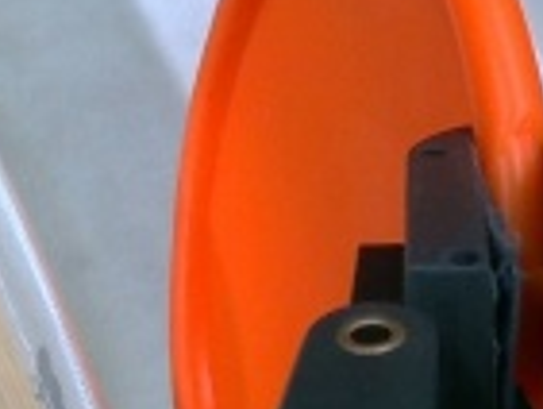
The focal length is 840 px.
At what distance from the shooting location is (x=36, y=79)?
1.336ft

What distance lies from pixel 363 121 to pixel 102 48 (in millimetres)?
248

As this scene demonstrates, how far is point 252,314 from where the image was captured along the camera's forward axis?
9.49 inches

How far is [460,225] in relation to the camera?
0.281ft

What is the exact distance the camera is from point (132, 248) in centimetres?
38.8

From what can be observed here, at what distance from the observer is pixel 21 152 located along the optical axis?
1.301 ft

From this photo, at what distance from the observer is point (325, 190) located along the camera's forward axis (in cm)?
20.9

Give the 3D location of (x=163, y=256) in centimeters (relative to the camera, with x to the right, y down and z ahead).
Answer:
(-4.5, 2.2, 38.8)

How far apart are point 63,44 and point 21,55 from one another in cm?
1.9

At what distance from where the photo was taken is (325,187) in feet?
0.69

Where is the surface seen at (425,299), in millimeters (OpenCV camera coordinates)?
(15, 9, 79)

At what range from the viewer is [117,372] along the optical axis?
0.37 meters

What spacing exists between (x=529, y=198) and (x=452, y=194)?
0.01 metres

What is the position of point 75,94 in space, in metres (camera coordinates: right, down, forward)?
(-0.087, -0.051, 0.406)

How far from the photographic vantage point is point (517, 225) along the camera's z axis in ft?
0.33
